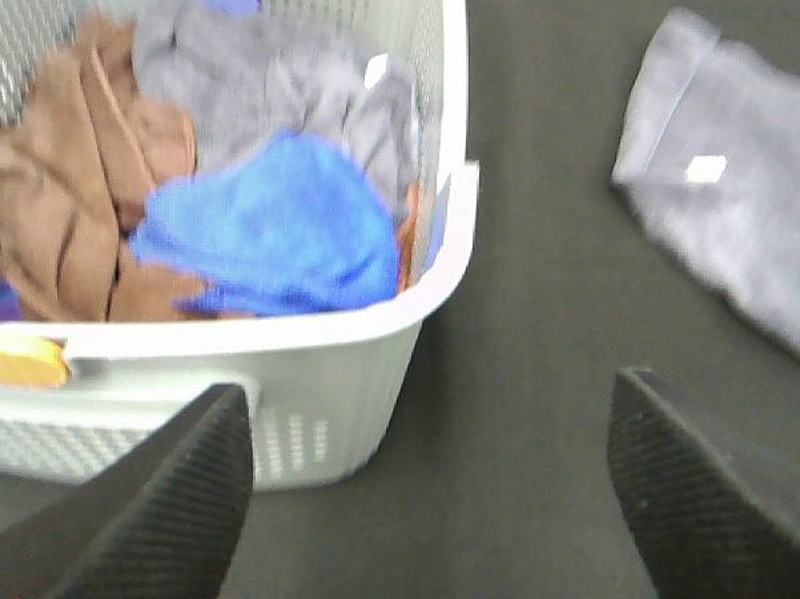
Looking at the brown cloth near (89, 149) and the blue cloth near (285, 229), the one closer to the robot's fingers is the blue cloth.
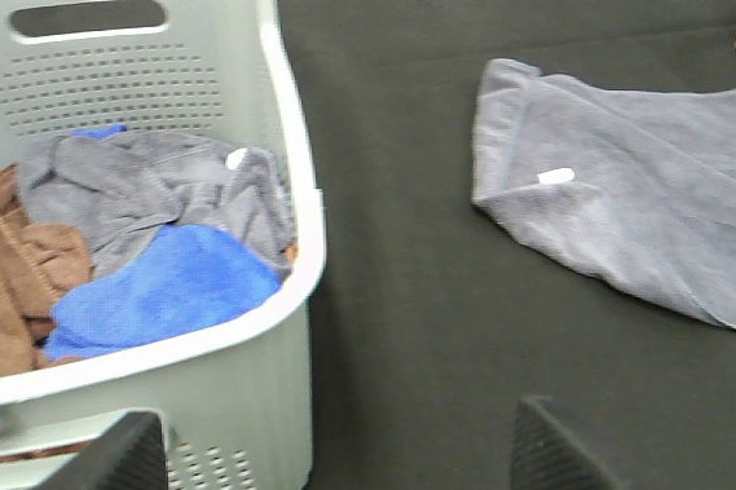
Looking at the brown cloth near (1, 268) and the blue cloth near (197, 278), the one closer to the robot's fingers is the blue cloth.
